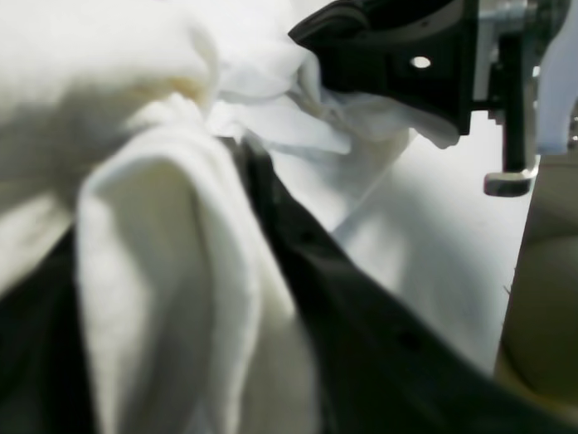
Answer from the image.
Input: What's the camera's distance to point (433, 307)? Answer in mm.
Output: 269 mm.
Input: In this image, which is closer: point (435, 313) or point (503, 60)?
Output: Point (503, 60).
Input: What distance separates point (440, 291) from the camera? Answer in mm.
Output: 277 mm.
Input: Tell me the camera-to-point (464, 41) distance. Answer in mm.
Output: 180 mm.
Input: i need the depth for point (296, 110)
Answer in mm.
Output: 214 mm.
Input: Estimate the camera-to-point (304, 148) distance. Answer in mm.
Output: 220 mm.
